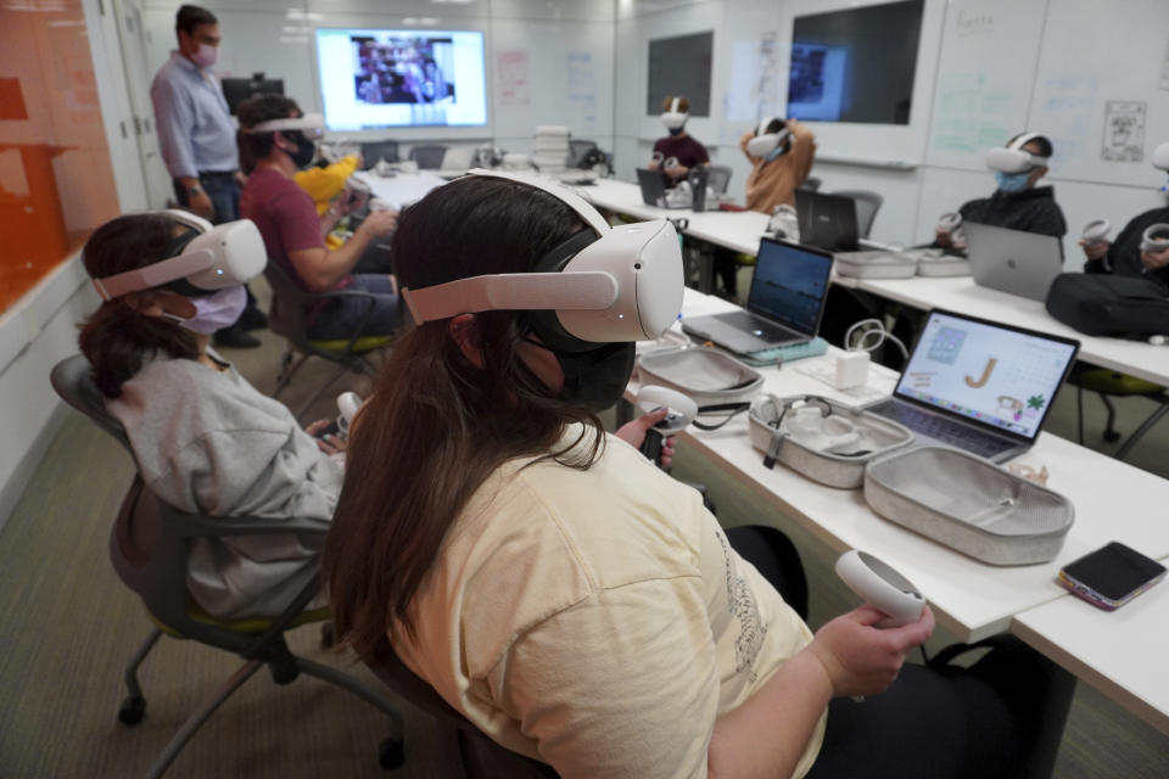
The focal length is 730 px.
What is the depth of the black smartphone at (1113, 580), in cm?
113.5
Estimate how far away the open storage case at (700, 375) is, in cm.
190.2
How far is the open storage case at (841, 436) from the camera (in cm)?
155.0
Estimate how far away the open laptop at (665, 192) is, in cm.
487.1
